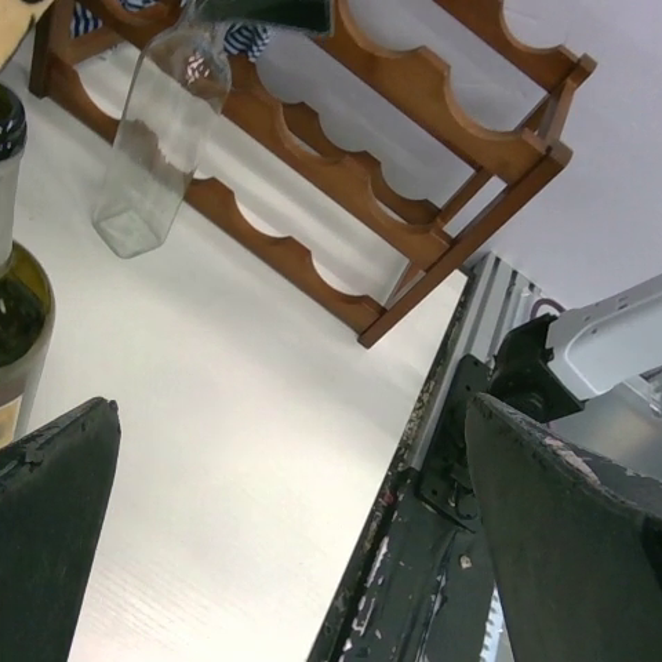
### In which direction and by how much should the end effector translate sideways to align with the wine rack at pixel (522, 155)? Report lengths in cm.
16.8 centimeters right

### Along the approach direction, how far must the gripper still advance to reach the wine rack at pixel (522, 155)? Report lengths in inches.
11.6 inches

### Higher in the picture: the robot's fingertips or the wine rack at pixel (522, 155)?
the wine rack at pixel (522, 155)

